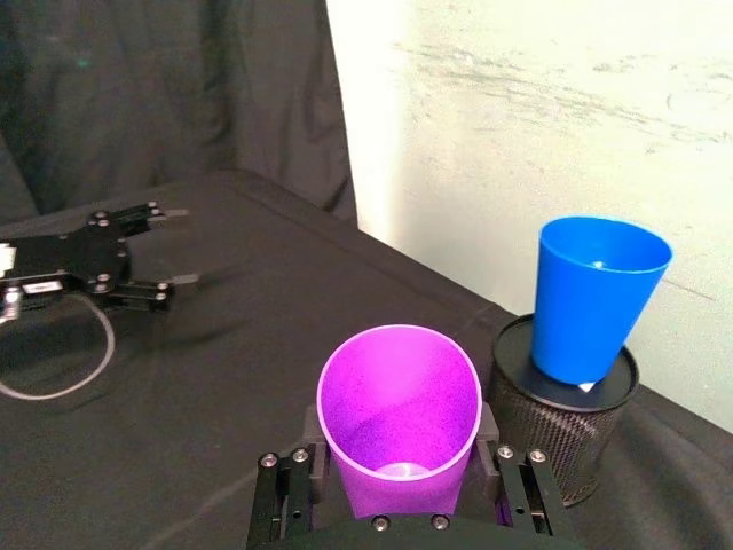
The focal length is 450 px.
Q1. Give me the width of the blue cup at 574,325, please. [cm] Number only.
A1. 5.4

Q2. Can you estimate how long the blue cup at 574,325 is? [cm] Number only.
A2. 9.5

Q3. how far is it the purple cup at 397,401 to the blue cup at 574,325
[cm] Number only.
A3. 11.4

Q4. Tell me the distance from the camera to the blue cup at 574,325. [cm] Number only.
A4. 23.3

